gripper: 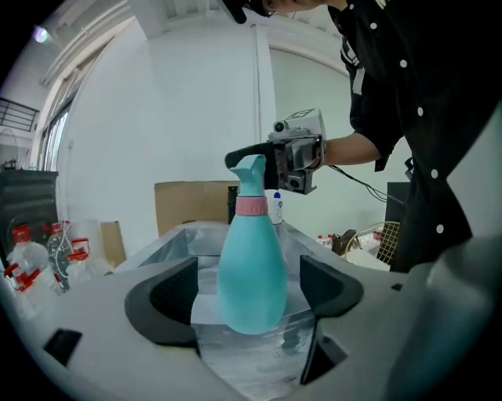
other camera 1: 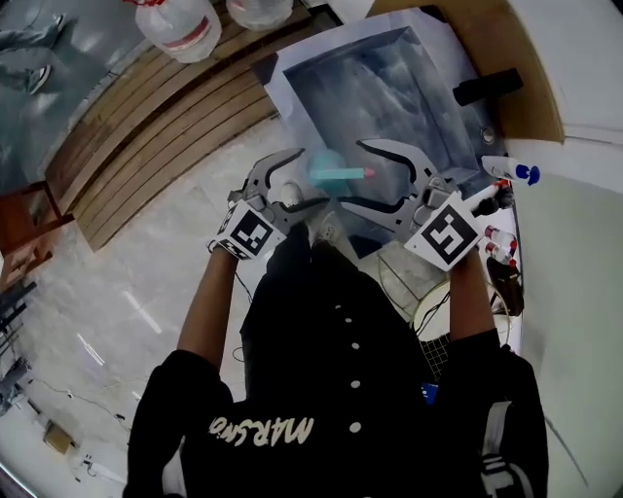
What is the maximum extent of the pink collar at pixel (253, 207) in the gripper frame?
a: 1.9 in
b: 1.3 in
b
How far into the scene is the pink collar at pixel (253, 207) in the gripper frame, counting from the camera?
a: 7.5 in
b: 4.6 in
b
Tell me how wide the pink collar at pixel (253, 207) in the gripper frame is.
0.7 in
